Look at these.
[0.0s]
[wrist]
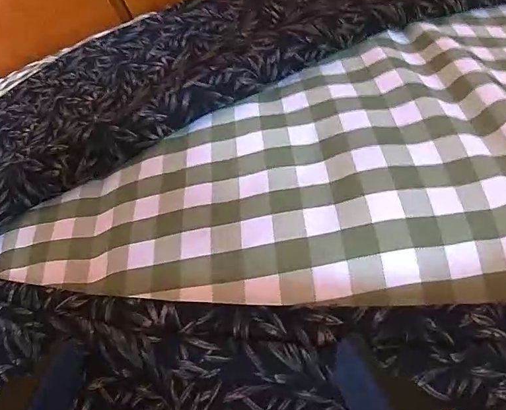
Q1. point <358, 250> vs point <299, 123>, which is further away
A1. Point <299, 123> is further away.

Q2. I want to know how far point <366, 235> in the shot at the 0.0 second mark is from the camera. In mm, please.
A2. Maybe 168 mm.

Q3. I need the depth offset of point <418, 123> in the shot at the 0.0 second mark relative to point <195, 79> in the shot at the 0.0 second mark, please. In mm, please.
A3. -43 mm.

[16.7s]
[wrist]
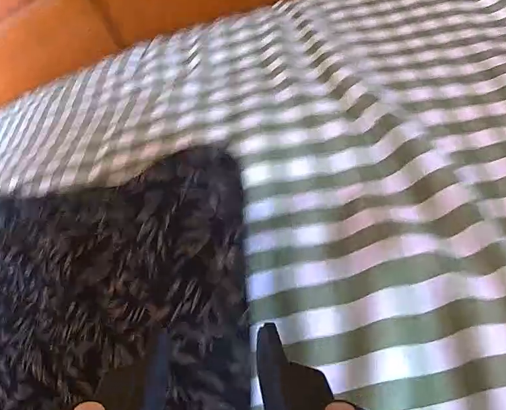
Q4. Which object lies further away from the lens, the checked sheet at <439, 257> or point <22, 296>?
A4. Point <22, 296> is deeper.

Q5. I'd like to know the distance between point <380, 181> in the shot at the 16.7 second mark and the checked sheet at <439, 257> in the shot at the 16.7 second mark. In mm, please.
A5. That's roughly 66 mm.

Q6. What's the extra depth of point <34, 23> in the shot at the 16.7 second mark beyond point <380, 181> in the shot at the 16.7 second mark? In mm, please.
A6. The gap is 294 mm.

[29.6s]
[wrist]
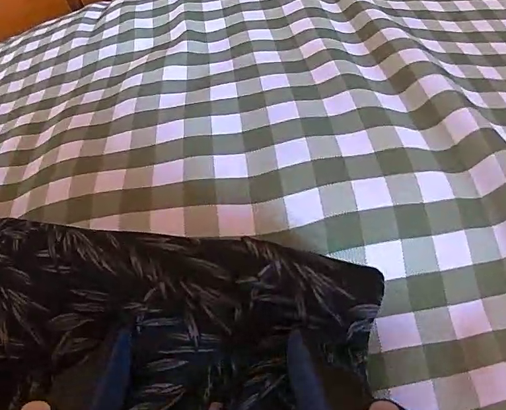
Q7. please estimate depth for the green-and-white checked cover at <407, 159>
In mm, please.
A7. The green-and-white checked cover at <407, 159> sits about 180 mm away.

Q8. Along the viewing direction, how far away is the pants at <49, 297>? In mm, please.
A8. It's about 122 mm away.

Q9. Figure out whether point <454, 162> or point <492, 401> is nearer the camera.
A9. Point <492, 401> is the nearer one.

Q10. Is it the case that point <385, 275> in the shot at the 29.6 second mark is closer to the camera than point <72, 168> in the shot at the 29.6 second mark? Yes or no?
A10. Yes

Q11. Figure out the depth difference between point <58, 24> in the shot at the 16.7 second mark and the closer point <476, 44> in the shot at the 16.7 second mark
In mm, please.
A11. 232 mm more distance.

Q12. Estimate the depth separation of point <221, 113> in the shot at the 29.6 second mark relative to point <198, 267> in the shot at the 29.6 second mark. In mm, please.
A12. Something like 90 mm.

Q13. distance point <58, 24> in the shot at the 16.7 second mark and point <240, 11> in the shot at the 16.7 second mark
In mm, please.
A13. I get 287 mm.

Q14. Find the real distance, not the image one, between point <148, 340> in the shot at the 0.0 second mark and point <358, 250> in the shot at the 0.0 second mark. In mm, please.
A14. My estimate is 94 mm.

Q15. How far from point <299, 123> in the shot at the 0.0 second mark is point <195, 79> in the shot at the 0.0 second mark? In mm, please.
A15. My estimate is 73 mm.

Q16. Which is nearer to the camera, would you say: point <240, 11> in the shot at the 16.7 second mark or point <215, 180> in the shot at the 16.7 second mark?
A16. point <215, 180> in the shot at the 16.7 second mark

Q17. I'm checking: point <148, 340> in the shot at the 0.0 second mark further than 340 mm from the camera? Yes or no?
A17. No

